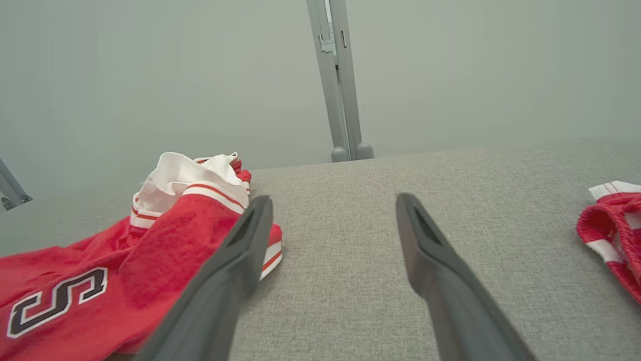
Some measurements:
Given the jersey seen at column 43, row 308 and the surface at column 312, row 39, return the one closer to the camera. Answer: the jersey seen at column 43, row 308
how far is it the surface at column 293, row 87 to the jersey seen at column 43, row 308 Answer: 53.0 cm
hey which is further back, the surface at column 471, row 250 or the surface at column 357, row 145 Answer: the surface at column 357, row 145
Which is the closer of the two, the surface at column 529, row 210 or the surface at column 293, row 87? Answer: the surface at column 529, row 210
So how far away from us is the surface at column 356, row 143 in this picture? Answer: 69.7 cm
depth from camera for the surface at column 592, row 218 Answer: 22.6 cm
What is the distance between the surface at column 471, row 250 and the surface at column 312, row 39, measured point to point? Answer: 49.2 cm
